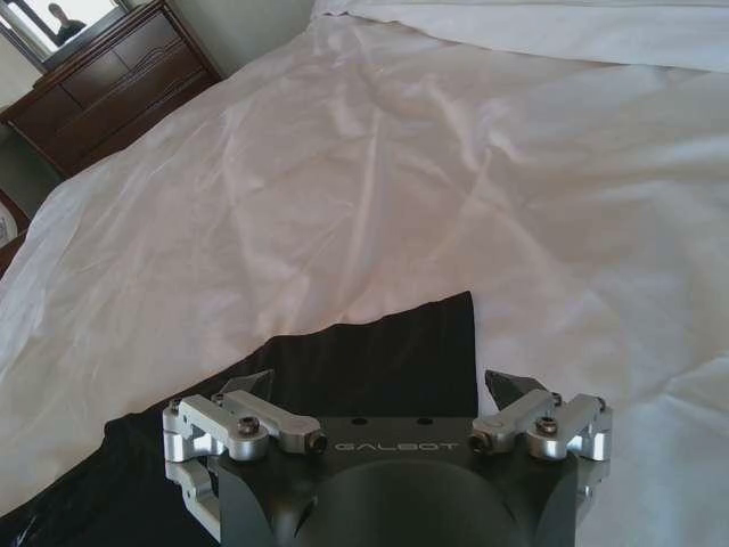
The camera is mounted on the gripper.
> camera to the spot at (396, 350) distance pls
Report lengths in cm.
31.9cm
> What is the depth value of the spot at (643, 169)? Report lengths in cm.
32.1cm
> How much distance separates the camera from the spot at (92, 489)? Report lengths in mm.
388mm
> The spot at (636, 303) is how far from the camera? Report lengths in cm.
25.7cm
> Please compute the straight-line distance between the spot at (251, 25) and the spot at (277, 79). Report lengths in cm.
236.9cm
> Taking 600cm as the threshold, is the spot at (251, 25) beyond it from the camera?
no
